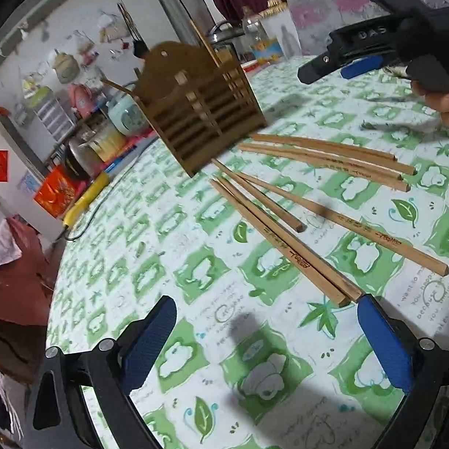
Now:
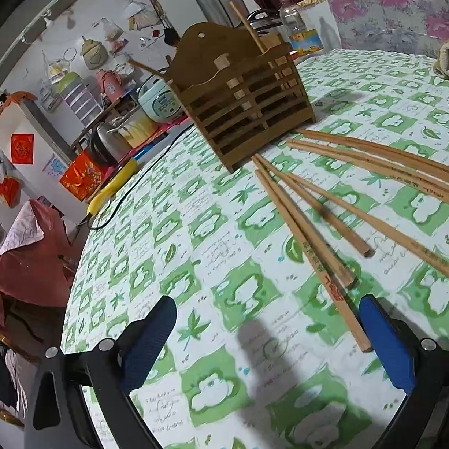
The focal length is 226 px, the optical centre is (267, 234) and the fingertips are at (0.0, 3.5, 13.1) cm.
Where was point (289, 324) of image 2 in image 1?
[236, 291]
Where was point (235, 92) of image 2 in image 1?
[193, 104]
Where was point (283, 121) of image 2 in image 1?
[236, 127]
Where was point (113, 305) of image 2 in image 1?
[92, 302]
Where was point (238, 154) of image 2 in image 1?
[196, 160]
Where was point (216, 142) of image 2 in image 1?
[177, 150]
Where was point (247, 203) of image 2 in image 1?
[203, 200]
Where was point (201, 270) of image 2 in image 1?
[165, 259]
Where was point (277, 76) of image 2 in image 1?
[231, 87]
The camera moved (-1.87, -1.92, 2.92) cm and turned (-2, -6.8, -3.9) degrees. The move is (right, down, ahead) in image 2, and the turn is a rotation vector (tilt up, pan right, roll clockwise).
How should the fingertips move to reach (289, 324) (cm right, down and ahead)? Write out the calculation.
In image 1: (236, 291)
Lens distortion: too large to triangulate
Depth by eye ≈ 12.3 cm
Right of the camera ≈ 1.3 cm
Down from the camera ≈ 5.2 cm
Offset = (right, down, depth) - fingertips = (1.3, 5.2, 12.3) - (0.0, 3.5, 13.1) = (1.3, 1.7, -0.8) cm
Would closing now pinch that exact spot? maybe
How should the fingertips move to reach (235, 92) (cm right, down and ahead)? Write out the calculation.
In image 1: (193, 104)
Lens distortion: too large to triangulate
Depth by eye ≈ 21.9 cm
Right of the camera ≈ -3.7 cm
Down from the camera ≈ -16.2 cm
Offset = (right, down, depth) - fingertips = (-3.7, -16.2, 21.9) - (0.0, 3.5, 13.1) = (-3.7, -19.7, 8.8) cm
Would closing now pinch that exact spot? no
